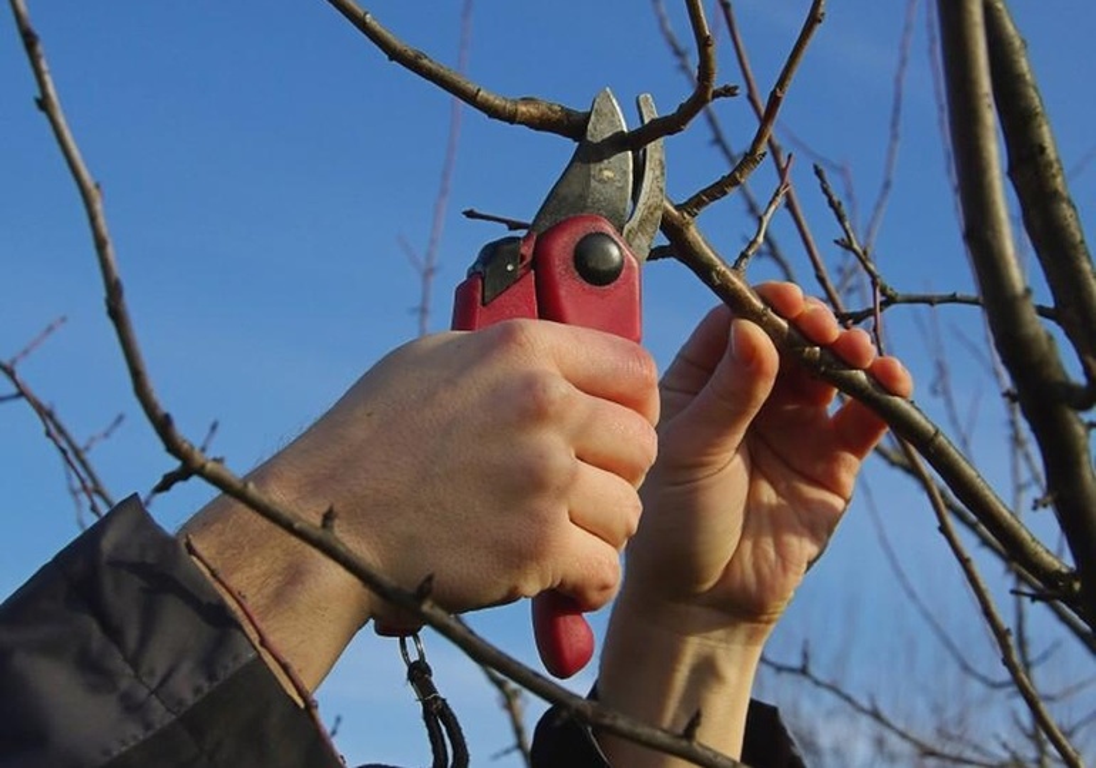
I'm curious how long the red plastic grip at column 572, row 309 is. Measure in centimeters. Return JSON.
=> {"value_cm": 15.2}
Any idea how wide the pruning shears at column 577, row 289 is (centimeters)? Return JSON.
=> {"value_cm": 5.7}
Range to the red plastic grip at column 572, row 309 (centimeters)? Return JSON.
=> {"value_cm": 77.9}
